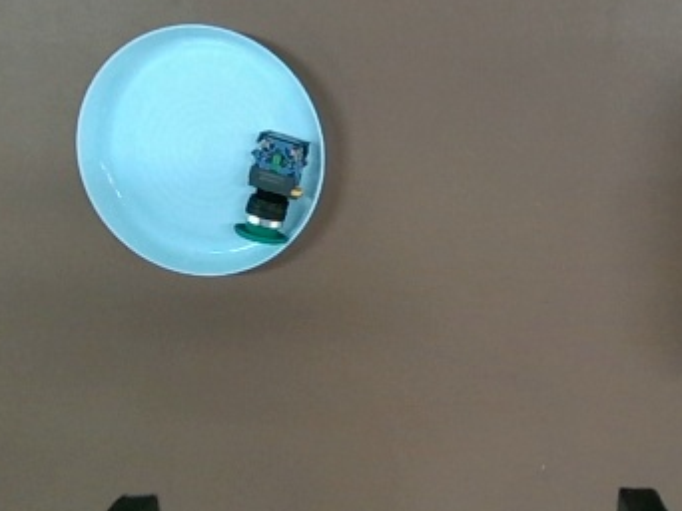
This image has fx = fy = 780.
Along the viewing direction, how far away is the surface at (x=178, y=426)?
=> 661 millimeters.
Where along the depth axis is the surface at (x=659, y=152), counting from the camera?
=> 535 millimeters.
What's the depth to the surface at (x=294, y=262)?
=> 607 millimeters.
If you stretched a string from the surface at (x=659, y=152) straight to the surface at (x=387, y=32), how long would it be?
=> 215 millimeters.
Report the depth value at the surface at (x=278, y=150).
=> 564 millimeters.
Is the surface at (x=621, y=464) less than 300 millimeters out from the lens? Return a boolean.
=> False
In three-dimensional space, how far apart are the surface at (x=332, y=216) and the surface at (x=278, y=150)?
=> 66 millimeters.
